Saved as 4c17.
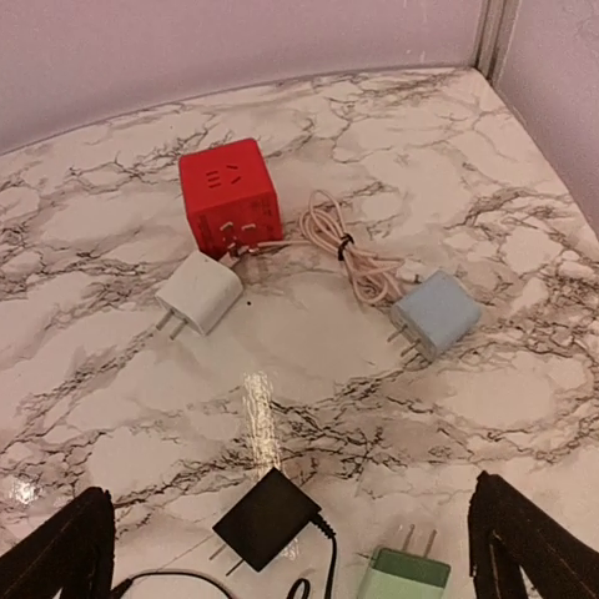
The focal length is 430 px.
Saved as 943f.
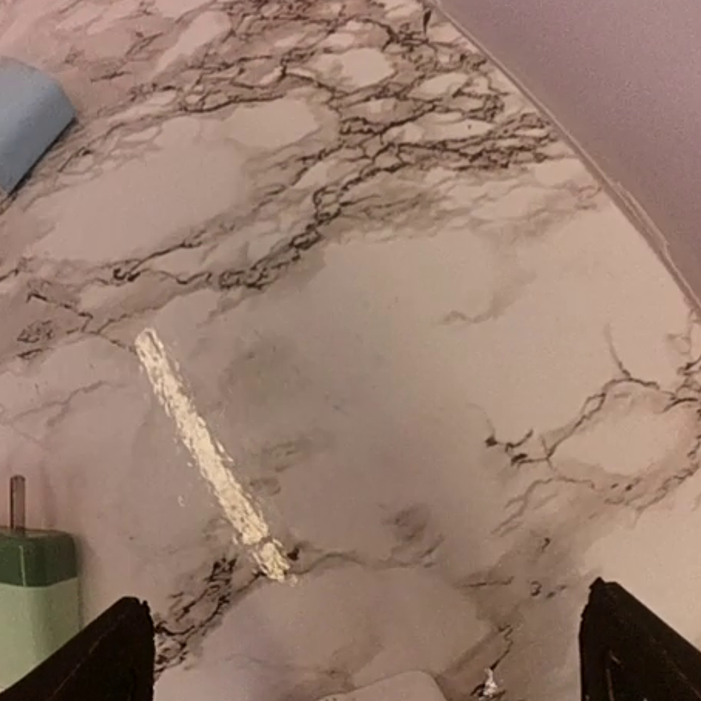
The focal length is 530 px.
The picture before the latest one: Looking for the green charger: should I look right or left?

right

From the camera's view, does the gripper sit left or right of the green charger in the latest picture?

right

